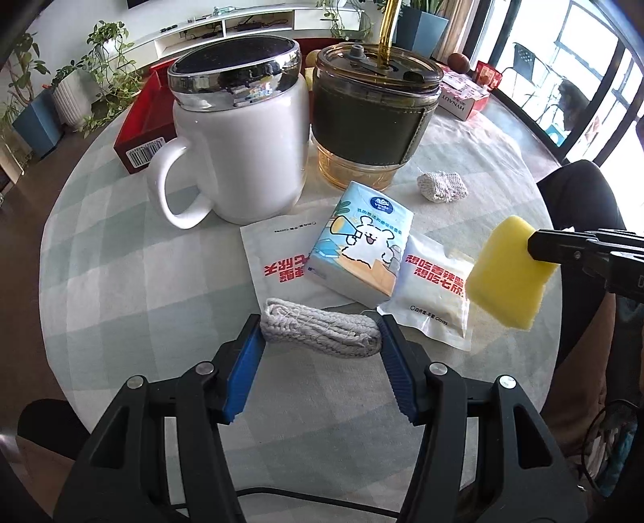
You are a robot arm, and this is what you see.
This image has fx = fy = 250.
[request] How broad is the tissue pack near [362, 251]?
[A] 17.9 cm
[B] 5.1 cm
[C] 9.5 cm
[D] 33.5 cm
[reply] B
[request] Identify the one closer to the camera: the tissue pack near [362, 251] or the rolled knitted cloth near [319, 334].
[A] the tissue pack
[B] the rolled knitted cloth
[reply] B
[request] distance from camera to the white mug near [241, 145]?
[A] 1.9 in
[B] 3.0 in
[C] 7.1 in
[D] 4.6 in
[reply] D
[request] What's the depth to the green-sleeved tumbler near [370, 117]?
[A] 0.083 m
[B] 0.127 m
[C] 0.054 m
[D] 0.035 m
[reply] B
